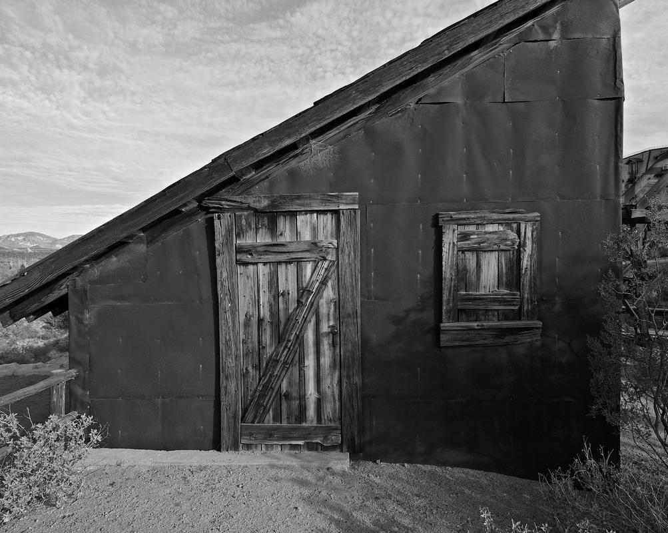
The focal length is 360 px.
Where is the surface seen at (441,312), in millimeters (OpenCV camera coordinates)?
(1241, 532, 4148)

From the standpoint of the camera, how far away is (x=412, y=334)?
4211 mm

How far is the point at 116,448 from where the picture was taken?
4438mm

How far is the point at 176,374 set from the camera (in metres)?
4.39

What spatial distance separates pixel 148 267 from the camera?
439 cm

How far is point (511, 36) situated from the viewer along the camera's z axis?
4051 millimetres

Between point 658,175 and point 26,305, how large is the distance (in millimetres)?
14037

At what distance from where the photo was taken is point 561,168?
13.3ft

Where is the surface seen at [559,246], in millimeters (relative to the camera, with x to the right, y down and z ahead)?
(2551, -223, 4086)

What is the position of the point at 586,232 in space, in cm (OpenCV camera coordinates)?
(284, -39, 406)

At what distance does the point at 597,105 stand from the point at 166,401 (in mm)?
6055

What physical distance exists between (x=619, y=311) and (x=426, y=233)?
83.6 inches

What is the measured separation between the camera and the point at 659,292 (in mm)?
3486

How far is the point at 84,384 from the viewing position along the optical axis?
4.43 m

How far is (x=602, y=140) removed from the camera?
13.2 feet

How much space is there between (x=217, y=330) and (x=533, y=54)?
191 inches

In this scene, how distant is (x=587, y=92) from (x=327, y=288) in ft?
11.9

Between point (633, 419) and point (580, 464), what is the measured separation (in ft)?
2.25
